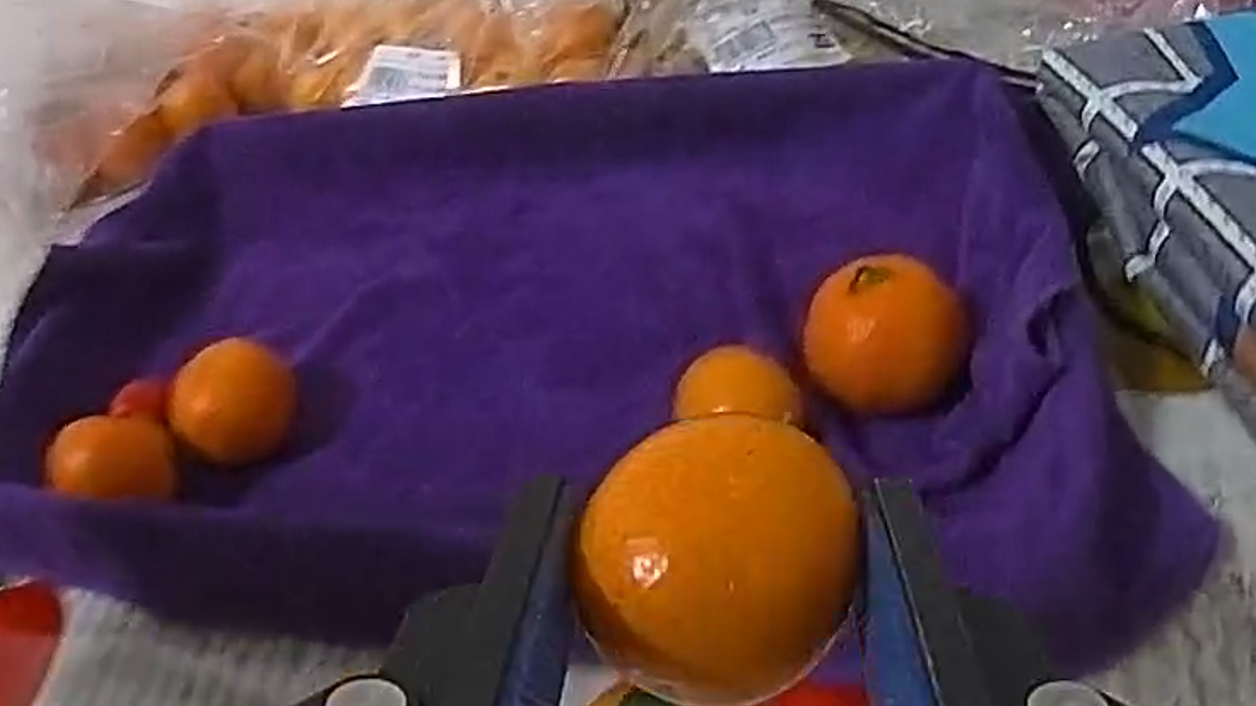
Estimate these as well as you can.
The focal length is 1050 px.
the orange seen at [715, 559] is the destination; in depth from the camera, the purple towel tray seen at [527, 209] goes closer
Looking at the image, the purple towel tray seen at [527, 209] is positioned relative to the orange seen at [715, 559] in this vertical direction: up.
